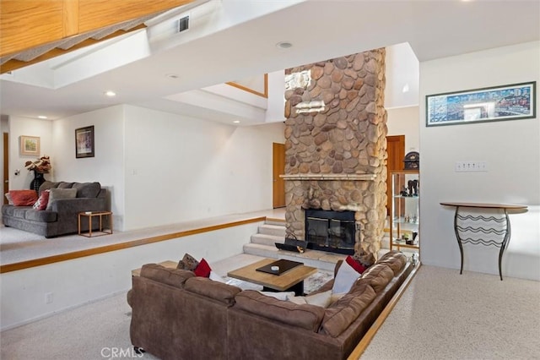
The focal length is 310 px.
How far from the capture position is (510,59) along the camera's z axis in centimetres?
267

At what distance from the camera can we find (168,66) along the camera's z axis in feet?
10.5

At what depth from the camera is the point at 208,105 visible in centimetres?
544

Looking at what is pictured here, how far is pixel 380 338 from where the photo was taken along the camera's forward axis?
1654mm

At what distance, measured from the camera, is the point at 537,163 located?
8.50ft

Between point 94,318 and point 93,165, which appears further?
point 93,165

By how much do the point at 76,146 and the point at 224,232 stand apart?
10.8 feet

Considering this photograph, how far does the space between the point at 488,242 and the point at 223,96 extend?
4499mm

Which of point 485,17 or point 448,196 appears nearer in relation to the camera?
point 485,17

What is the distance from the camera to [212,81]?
3779mm

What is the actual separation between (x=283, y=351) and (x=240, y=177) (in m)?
5.80

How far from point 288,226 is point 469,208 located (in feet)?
10.5

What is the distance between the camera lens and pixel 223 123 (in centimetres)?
683

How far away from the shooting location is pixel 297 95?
5613 mm

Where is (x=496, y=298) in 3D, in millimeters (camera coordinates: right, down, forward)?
(1657, 867, 2270)

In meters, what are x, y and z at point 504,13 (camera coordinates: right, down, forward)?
(1.61, -1.13, 2.12)

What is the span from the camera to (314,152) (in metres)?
5.39

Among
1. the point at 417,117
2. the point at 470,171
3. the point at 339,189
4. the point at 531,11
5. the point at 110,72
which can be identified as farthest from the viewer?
the point at 417,117

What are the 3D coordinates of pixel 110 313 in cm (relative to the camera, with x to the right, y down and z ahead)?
(-171, 143, 334)

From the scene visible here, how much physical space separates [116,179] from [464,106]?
492 cm

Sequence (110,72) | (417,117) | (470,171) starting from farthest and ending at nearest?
(417,117)
(110,72)
(470,171)

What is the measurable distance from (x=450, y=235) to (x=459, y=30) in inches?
70.5

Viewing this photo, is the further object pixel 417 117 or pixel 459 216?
pixel 417 117
